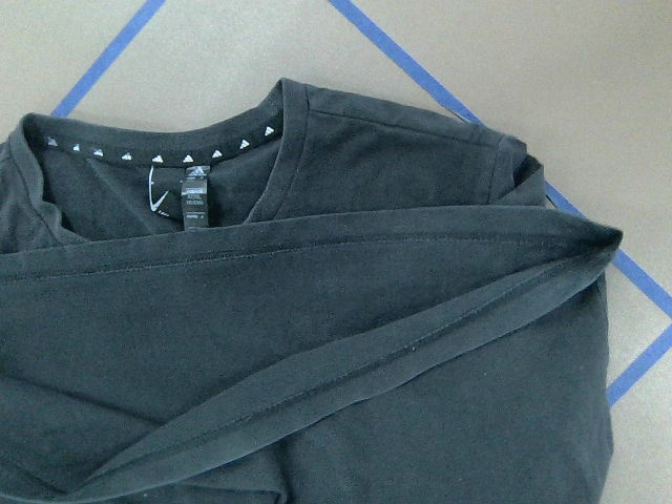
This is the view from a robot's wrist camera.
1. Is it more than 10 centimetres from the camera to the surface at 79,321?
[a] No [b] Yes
b
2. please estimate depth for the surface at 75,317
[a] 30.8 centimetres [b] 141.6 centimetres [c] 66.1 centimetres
a
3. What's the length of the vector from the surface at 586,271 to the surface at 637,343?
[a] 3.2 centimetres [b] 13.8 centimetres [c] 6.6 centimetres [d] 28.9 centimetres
c
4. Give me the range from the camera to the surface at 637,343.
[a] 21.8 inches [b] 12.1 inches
b
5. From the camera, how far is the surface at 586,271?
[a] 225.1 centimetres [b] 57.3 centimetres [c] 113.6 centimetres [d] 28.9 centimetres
d
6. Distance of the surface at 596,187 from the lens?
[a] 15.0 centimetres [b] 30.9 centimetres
b
